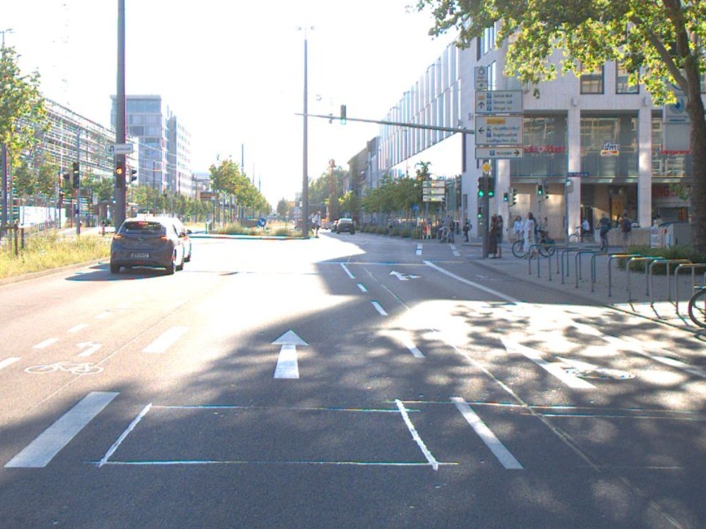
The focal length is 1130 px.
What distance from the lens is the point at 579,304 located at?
76.0 feet

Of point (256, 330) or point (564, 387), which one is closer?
point (564, 387)

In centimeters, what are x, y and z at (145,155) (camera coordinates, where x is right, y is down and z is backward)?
(-878, -442, -4783)

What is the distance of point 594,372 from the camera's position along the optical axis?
12580mm

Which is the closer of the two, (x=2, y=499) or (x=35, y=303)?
(x=2, y=499)

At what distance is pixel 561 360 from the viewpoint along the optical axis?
1367 cm

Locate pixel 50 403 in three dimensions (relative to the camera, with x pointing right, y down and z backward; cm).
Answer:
(-253, 110, -950)

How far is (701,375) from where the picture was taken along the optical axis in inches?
495

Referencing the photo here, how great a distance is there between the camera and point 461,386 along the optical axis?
11.0 m

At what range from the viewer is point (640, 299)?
79.6 feet

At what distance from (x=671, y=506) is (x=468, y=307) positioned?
15145mm

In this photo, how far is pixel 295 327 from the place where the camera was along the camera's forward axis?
54.4 ft

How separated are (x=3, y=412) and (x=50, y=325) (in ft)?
23.3

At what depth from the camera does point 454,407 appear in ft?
31.8

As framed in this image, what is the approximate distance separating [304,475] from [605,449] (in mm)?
2332

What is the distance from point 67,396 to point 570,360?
6321 millimetres

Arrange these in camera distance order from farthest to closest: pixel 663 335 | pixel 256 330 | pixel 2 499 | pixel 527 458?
pixel 663 335, pixel 256 330, pixel 527 458, pixel 2 499

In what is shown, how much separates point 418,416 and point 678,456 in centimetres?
228

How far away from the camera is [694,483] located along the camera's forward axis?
7112mm

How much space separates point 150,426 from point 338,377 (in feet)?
10.3

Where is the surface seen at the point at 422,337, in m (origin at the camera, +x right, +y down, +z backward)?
(0.96, 0.96, -15.63)

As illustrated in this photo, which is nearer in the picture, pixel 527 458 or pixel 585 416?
pixel 527 458

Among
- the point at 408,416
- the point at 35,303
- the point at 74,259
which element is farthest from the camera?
the point at 74,259
